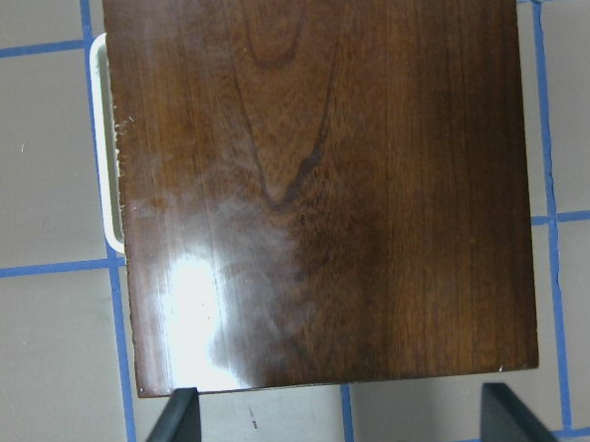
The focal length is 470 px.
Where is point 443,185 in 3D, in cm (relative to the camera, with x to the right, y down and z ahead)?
(7.8, -1.9, 24.3)

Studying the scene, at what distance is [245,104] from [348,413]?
413 mm

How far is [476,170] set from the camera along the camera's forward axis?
0.797ft

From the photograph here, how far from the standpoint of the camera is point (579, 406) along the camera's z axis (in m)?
0.550

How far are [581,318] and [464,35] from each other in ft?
1.465

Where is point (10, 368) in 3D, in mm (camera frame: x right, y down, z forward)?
(-311, 162, 512)

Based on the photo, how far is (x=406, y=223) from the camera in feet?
0.801

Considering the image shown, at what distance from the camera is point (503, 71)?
23.9 cm

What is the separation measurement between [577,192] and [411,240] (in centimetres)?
38.1

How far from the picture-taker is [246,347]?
9.75 inches

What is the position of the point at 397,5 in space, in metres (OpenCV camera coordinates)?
(0.052, -0.108, 0.234)

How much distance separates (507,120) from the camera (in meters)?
0.242

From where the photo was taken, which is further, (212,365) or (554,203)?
(554,203)

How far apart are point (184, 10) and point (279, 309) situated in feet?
0.521

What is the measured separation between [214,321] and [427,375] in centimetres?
11.9

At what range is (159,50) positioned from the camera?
234mm

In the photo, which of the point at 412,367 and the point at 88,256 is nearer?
the point at 412,367

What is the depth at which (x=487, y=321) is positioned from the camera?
0.250 metres

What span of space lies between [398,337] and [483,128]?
0.119 m

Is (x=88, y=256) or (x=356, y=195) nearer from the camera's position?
(x=356, y=195)

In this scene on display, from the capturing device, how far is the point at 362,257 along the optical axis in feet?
0.804
